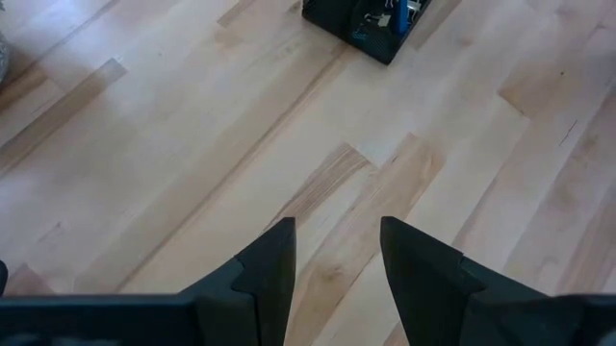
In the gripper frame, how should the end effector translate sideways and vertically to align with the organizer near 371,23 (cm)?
Shift 5.0cm right and 9.4cm up.
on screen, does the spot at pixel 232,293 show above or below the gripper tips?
In the photo, the spot at pixel 232,293 is below the gripper tips.
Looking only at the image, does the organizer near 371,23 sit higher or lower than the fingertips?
The organizer near 371,23 is higher in the image.
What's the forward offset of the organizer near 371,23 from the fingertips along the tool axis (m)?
Roughly 0.251m.
